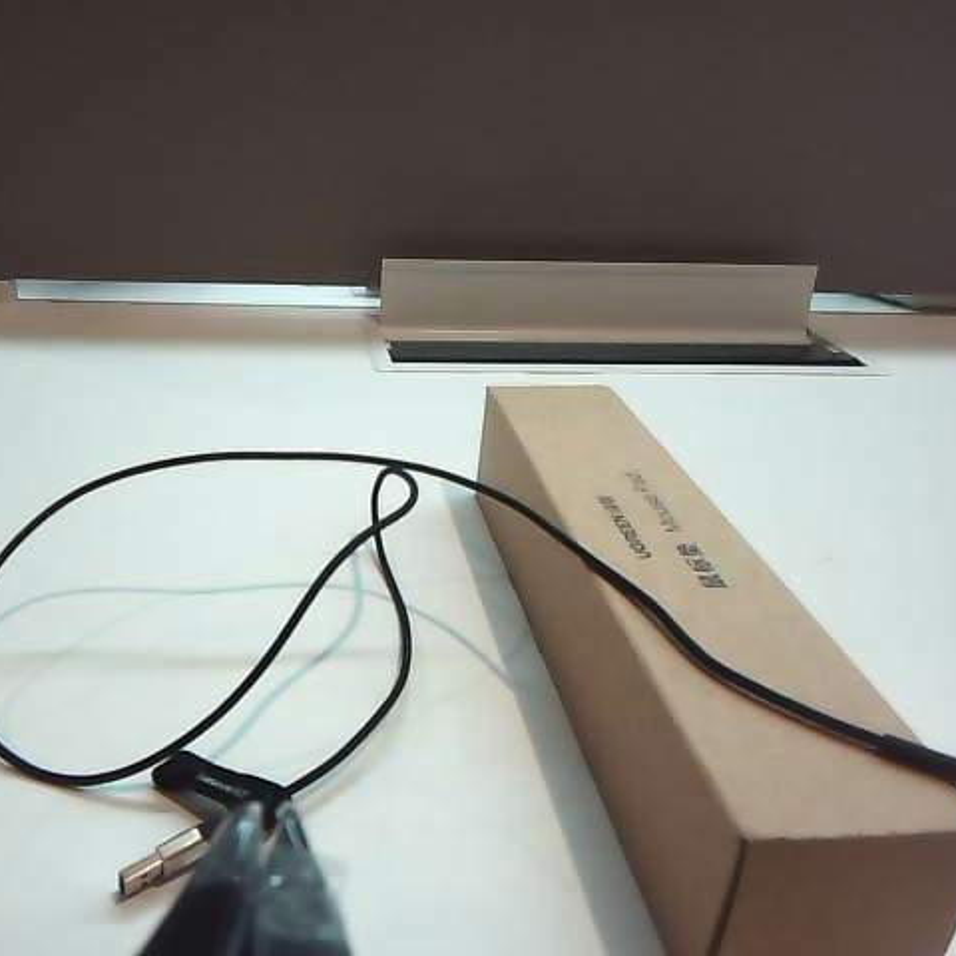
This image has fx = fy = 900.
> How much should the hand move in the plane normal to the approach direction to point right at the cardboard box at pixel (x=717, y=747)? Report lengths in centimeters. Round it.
10 centimeters right; 10 centimeters down
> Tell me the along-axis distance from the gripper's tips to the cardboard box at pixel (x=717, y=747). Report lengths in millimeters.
113 millimeters
